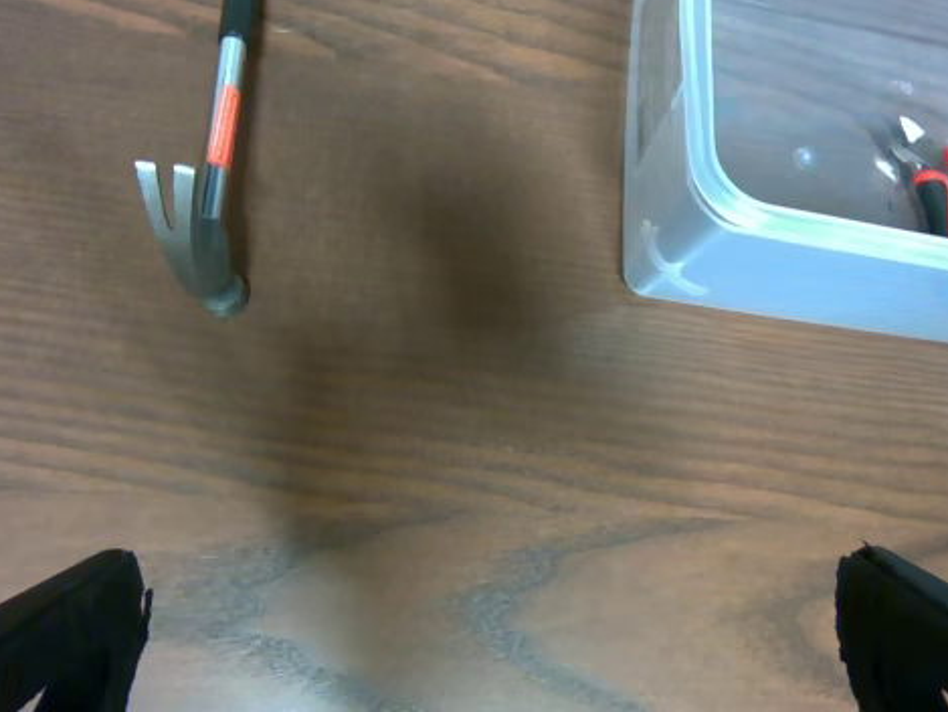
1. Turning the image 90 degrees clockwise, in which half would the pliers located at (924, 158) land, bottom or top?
bottom
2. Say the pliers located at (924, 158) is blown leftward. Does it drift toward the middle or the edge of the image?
the middle
